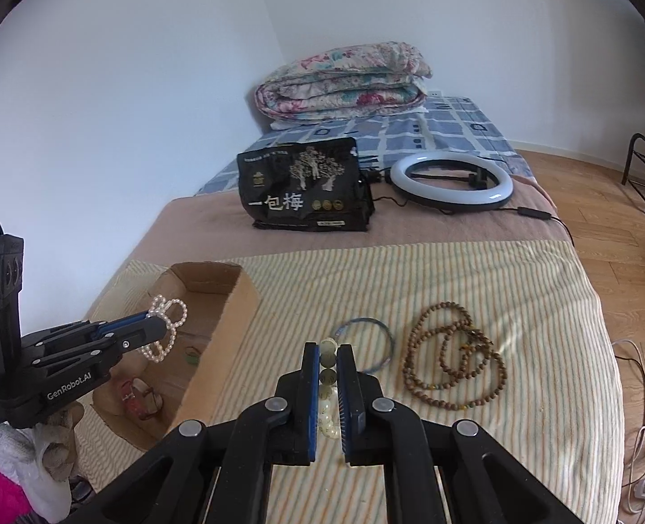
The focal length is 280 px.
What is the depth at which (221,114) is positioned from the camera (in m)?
0.941

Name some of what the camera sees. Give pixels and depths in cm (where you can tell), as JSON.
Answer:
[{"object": "pale jade-coloured bead bracelet", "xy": [327, 383]}, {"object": "striped cloth", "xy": [477, 281], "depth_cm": 31.3}]

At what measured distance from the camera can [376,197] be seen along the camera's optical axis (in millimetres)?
519

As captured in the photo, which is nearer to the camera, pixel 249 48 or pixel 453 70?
pixel 249 48

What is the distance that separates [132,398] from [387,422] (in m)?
0.318

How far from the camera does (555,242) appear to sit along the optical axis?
1.040 ft

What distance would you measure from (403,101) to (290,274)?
3.133ft

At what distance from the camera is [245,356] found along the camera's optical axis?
32.1 centimetres

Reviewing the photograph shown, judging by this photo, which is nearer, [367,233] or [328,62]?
[367,233]

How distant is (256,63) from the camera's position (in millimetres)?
1091

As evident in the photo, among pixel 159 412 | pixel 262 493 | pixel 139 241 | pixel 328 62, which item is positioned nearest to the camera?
pixel 262 493

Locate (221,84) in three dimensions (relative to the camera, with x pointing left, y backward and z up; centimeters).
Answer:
(40.9, -90.6, 73.4)

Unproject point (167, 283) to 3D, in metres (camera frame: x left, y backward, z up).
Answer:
(0.253, -0.400, -0.033)

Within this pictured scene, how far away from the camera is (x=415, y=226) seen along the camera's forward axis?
0.431 m

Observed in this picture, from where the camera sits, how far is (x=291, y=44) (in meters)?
1.238

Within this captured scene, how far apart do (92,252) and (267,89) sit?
0.943 meters

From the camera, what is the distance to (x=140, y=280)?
507 millimetres

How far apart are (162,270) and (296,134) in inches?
31.64
